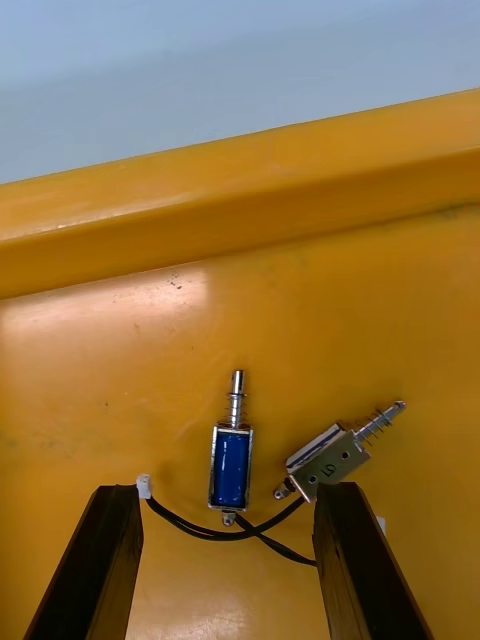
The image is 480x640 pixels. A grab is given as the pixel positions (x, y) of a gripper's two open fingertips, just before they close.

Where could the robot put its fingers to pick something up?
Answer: [[193, 471], [265, 477]]

